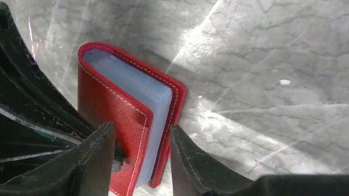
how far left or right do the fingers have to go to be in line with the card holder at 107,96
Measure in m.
0.022 m left
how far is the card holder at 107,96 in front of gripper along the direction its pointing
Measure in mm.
around 28 mm
